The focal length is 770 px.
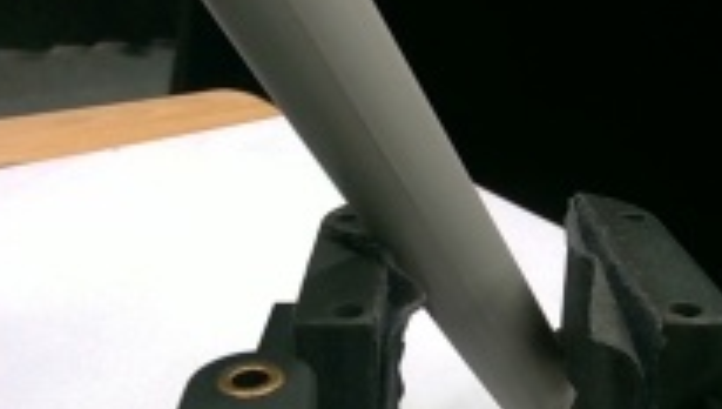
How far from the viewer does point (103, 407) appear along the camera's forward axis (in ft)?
0.966

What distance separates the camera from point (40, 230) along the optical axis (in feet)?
1.298

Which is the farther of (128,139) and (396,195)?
(128,139)

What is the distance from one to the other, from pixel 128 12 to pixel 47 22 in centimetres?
24.6

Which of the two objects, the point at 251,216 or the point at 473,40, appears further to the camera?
the point at 473,40

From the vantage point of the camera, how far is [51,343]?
12.66 inches

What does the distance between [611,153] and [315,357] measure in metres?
1.085

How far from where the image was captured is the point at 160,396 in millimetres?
306

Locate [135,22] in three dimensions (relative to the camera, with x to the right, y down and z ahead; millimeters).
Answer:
(-680, -545, 2484)

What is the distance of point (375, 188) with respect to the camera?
3.92 inches

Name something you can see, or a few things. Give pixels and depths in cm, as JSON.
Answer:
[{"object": "grey bar", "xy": [389, 153], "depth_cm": 9.7}]

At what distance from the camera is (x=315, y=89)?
0.094 meters

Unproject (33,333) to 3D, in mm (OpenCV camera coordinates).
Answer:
(-135, 54, 326)

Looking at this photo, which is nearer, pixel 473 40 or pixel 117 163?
pixel 117 163

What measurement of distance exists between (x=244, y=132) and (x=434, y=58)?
2.549ft

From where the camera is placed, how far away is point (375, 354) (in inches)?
3.25

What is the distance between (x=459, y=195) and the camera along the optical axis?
10.3 cm
